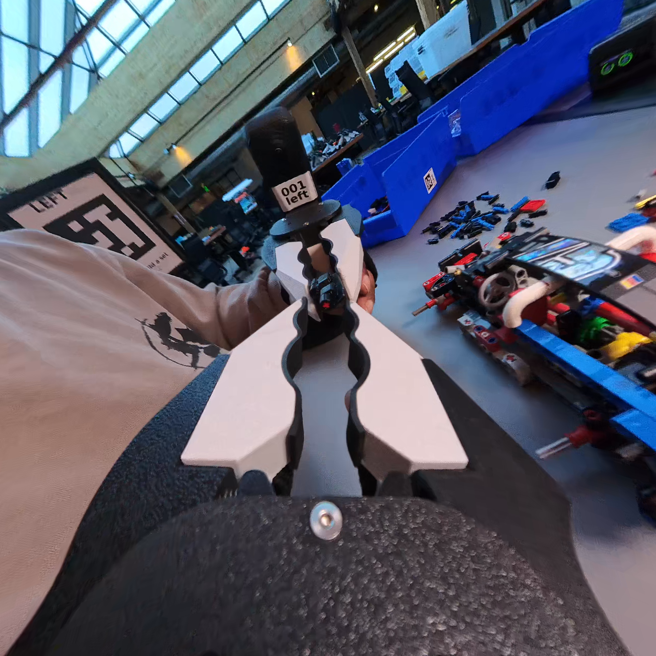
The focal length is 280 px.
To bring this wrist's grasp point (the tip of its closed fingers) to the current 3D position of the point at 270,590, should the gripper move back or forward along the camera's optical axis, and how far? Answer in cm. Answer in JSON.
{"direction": "back", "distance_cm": 11.1}

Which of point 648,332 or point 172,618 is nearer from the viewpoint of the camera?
point 172,618

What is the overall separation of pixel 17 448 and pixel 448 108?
0.901 m

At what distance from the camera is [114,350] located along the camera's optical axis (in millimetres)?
234

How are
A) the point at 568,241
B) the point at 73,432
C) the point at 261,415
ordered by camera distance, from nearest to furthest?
the point at 261,415, the point at 568,241, the point at 73,432

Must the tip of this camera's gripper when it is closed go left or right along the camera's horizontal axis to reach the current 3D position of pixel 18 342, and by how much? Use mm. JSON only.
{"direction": "left", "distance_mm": 212}

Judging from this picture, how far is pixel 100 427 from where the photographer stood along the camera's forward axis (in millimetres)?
189

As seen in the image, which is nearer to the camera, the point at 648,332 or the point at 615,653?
the point at 615,653

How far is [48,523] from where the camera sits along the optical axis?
146mm

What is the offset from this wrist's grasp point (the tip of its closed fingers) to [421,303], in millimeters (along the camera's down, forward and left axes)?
(-12, 142, -100)

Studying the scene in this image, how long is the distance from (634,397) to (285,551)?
13.2 centimetres

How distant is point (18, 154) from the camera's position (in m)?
4.471

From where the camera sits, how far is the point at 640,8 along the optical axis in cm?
314.7

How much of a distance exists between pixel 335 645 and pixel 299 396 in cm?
5.0

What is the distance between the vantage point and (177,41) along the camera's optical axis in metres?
3.863

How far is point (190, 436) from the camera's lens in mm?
68

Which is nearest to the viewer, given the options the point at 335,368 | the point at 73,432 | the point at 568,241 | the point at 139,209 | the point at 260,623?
the point at 260,623

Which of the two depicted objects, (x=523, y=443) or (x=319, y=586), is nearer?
(x=319, y=586)

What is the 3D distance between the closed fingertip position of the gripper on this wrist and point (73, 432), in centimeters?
18.5

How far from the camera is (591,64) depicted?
41.6 centimetres

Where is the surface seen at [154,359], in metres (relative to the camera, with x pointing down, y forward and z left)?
(0.029, 0.256, 0.161)

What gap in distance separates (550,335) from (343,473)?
15.5 cm

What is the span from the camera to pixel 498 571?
44 mm

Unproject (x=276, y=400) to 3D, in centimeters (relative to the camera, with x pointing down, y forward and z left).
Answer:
(2.1, 7.8, 1.4)

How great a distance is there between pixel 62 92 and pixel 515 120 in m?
7.011

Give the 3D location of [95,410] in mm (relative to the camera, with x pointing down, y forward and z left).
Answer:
(58, 192, 163)

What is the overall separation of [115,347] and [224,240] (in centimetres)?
496.3
